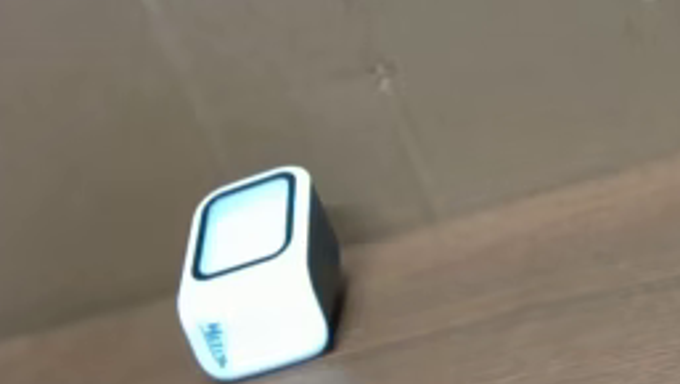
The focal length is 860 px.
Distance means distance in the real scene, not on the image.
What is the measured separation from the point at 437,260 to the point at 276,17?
0.206 m

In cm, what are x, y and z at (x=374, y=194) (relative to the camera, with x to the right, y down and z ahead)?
(2.8, 0.2, 66.1)

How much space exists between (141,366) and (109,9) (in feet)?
0.856

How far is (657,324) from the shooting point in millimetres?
423

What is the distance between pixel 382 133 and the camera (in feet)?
2.093

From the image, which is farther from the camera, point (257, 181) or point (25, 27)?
point (25, 27)

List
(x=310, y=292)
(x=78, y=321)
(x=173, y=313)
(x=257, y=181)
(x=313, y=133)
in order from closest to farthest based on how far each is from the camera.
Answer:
(x=310, y=292) < (x=257, y=181) < (x=313, y=133) < (x=173, y=313) < (x=78, y=321)

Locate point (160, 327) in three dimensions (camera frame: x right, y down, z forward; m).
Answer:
(-0.138, 0.106, 0.690)

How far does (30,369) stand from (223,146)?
0.243 meters

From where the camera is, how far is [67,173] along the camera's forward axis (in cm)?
72.9

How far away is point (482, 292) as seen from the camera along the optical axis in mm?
527

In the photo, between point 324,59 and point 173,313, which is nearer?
point 324,59

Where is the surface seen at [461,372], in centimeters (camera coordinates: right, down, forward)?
(6.7, 9.8, 45.8)

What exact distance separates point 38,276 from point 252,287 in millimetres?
332

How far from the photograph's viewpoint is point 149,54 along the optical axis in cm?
66.1

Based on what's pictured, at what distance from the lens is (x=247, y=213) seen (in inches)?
23.04

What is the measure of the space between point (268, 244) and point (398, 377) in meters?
0.126

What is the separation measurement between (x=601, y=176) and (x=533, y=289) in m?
0.143

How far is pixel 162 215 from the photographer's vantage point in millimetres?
722

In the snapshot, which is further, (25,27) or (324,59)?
(25,27)

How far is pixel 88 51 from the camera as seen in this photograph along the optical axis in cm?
67.4

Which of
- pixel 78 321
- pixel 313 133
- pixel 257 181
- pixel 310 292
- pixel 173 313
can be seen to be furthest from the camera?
pixel 78 321

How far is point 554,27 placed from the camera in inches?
22.51
